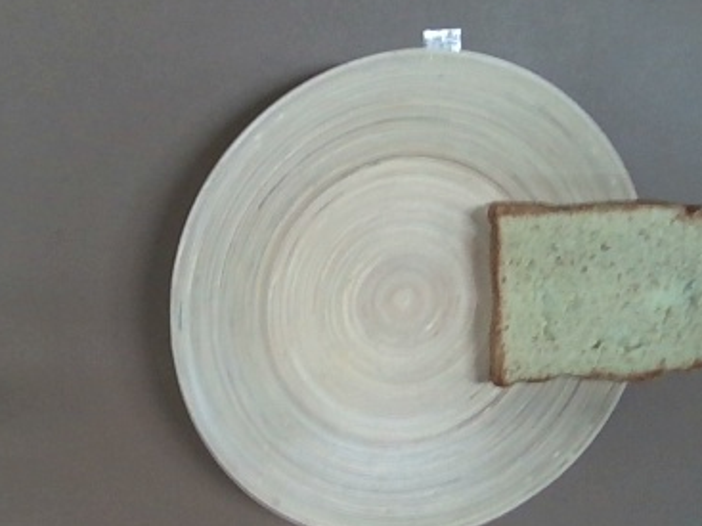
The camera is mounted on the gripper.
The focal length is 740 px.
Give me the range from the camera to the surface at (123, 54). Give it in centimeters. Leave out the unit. 41.7
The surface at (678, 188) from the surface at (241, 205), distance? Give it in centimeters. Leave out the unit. 30.3
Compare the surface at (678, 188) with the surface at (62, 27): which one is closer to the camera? surface at (62, 27)
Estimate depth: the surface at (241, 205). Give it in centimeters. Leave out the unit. 42.1
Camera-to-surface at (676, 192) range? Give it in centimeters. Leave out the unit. 53.4
